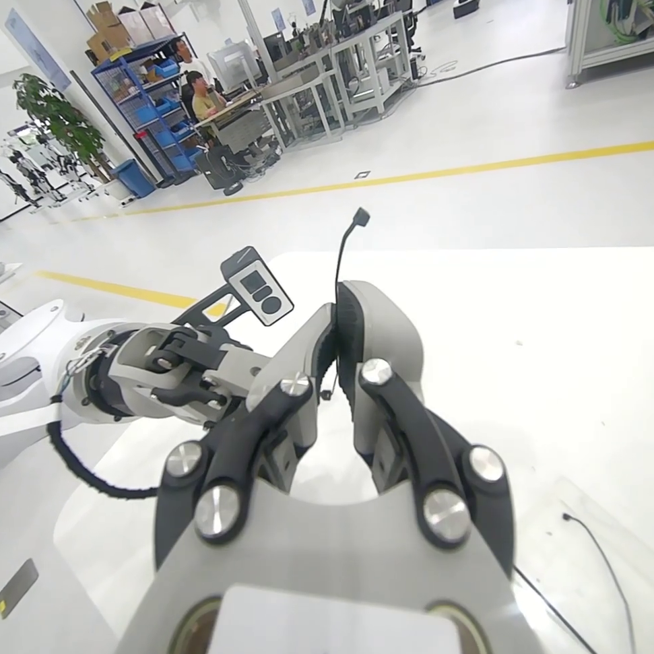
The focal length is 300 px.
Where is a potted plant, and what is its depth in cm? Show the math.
Pixel: (59, 112)
Edges: (55, 137), (78, 110)
Apparent size = √((78 − 55)² + (137 − 110)²) = 35 px
Physical size ≈ 50.1 cm
Depth = focal length × physical size / apparent size = 300 × 50.1 / 35 = 429.4 cm
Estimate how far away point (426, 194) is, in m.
2.029
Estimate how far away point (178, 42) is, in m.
4.176
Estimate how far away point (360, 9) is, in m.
3.281
